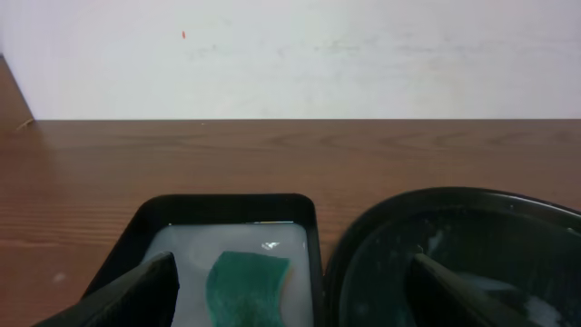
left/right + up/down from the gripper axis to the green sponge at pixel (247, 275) Left 3.8 cm and down 12.2 cm.
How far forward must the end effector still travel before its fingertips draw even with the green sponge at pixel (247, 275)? 11.1 cm.
